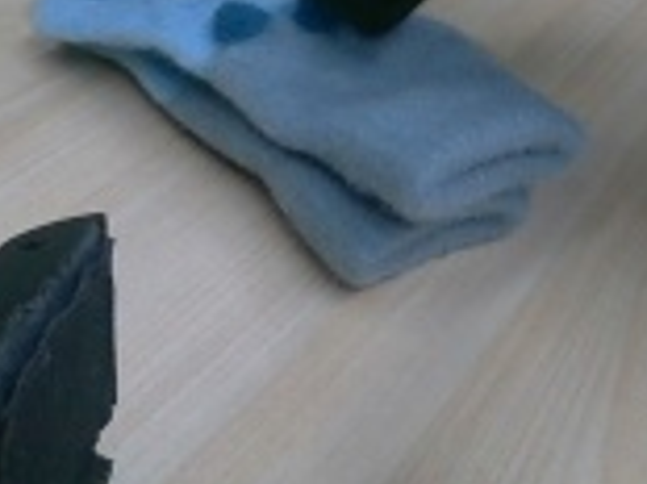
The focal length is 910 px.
What's the distance from my viewpoint to the glove near (348,131)?
Answer: Somewhere near 18.8cm.
40cm — is point (189,52) closer than that to the camera? Return a boolean.
Answer: True
camera distance: point (256,385) less than point (436,2)? Return a boolean.
Answer: True
